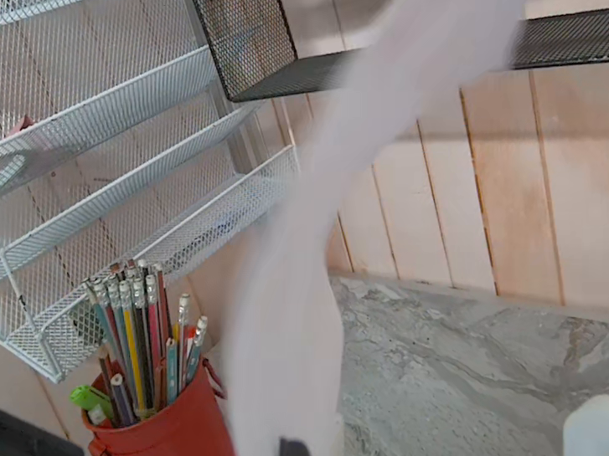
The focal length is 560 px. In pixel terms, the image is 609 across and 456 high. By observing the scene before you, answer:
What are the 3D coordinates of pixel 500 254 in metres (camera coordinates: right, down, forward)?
(0.204, 0.022, 0.607)

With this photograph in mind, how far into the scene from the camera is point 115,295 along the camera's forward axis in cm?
43.1

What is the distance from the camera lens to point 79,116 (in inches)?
18.50

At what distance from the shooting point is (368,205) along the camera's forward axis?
0.691 m

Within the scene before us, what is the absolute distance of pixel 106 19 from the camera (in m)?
0.591

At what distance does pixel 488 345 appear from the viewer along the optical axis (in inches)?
21.34

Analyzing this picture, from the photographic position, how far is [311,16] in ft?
2.004

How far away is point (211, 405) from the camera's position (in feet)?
1.422

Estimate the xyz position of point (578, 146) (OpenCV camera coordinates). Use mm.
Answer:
(243, -71, 507)

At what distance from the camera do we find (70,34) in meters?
0.555

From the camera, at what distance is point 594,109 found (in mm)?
483

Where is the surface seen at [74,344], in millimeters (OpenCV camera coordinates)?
(-188, 85, 461)
